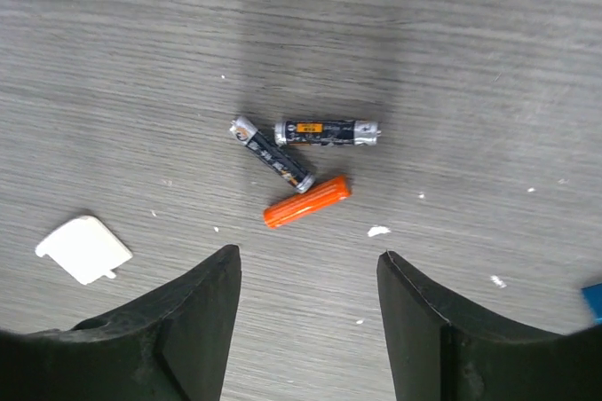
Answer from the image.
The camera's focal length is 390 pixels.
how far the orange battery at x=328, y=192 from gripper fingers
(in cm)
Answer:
3.4 centimetres
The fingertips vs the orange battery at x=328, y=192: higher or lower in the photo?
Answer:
lower
